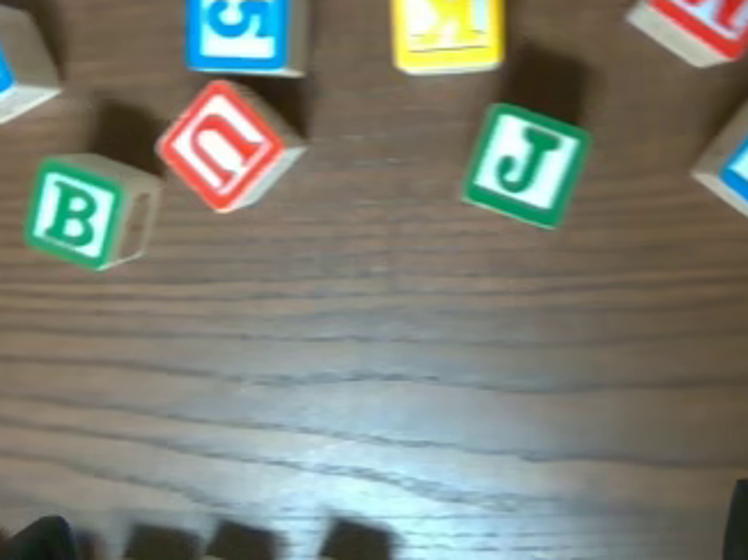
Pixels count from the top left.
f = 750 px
To sit in the horizontal centre of the image, should the green cube at pixel (533, 150) move right or left? Answer: left
Does the green cube at pixel (533, 150) span more than 2 inches in width? Answer: No.
